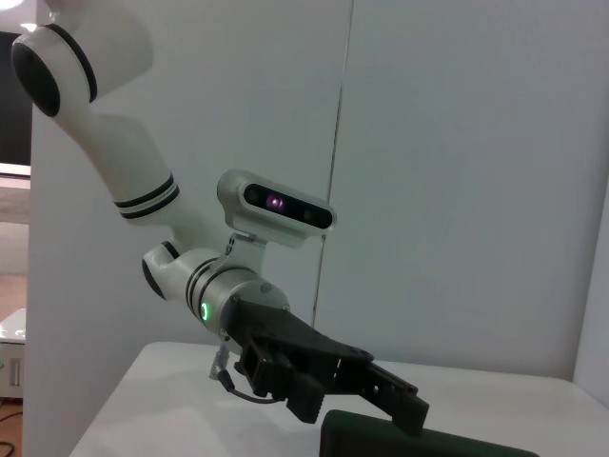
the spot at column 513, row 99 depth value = 75.0 centimeters
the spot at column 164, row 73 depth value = 71.7 centimeters
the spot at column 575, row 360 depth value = 80.0 centimeters
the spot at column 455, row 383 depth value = 74.4 centimeters
